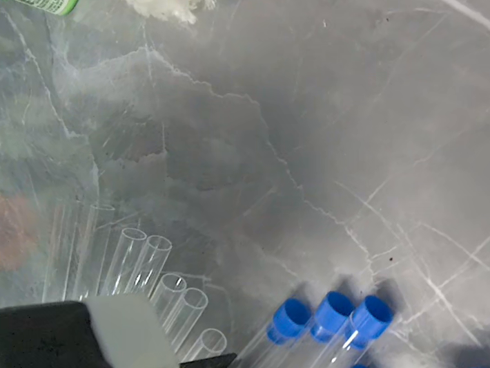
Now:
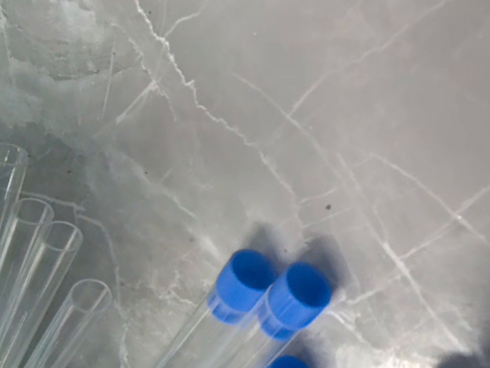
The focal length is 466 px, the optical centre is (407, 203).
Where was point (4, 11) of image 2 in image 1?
[167, 147]
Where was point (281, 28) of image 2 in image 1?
[362, 150]
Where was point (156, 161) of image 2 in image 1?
[270, 239]
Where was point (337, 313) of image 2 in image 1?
[396, 331]
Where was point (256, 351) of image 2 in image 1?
[336, 367]
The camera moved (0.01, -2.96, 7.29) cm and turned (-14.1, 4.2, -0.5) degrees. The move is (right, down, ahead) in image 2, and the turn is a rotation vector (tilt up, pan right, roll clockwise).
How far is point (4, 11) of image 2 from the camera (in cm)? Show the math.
Same point in image 1: (167, 147)
Lens distortion: small, but non-square pixels can throw off triangulation
Depth by eye ≈ 21.7 cm
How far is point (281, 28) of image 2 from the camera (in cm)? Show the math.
Same point in image 1: (362, 150)
Lens distortion: small, but non-square pixels can throw off triangulation
Depth by eye ≈ 13.9 cm
